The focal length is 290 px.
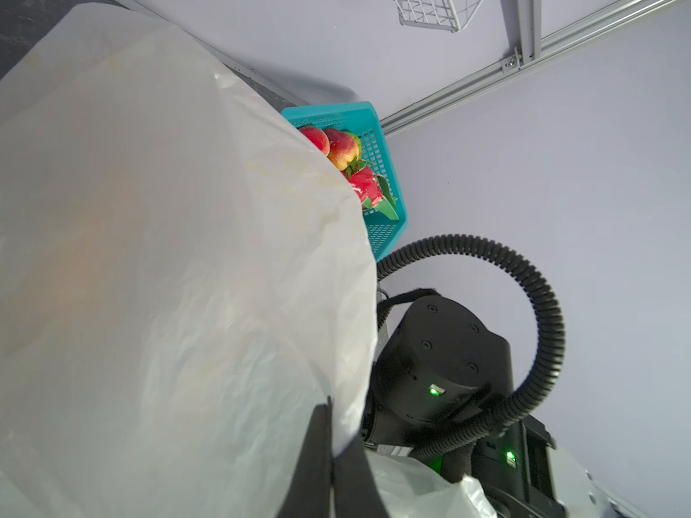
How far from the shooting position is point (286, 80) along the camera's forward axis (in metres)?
0.551

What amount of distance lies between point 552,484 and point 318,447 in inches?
8.44

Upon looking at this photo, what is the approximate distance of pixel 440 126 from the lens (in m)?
0.743

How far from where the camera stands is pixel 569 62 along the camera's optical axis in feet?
2.022

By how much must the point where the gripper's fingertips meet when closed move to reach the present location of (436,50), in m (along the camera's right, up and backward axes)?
(0.180, 0.425, -0.476)

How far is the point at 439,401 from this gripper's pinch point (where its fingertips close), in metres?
0.097

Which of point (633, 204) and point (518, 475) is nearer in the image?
point (518, 475)

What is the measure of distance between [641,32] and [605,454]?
2.469ft

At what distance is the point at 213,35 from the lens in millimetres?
415

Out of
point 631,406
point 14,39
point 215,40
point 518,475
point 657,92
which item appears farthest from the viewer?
point 631,406

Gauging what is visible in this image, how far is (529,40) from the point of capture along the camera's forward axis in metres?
0.549

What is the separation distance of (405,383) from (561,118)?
27.44 inches

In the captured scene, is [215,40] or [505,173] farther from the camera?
[505,173]

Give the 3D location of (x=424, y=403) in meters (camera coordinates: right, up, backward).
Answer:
(0.045, -0.078, -0.173)

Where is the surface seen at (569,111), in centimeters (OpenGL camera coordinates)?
(45.0, 28.0, -62.1)

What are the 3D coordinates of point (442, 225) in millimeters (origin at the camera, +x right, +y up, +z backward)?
(240, 79, -752)

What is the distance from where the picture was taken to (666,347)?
571 millimetres

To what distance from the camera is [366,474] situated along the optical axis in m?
0.067

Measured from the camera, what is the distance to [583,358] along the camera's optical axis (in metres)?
0.631

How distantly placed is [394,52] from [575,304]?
592 mm

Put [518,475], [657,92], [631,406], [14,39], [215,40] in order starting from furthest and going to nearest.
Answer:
[631,406] > [657,92] > [215,40] > [14,39] > [518,475]

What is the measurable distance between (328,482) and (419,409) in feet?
0.417

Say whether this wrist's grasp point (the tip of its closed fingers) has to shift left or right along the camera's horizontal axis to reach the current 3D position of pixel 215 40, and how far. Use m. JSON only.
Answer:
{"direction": "left", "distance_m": 0.191}

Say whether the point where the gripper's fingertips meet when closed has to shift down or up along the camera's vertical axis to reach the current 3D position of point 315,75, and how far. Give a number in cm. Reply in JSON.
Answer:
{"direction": "up", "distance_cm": 38.3}

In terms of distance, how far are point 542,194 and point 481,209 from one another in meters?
0.117

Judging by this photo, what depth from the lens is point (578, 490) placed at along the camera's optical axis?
0.221m

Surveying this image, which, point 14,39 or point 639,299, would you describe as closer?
point 14,39
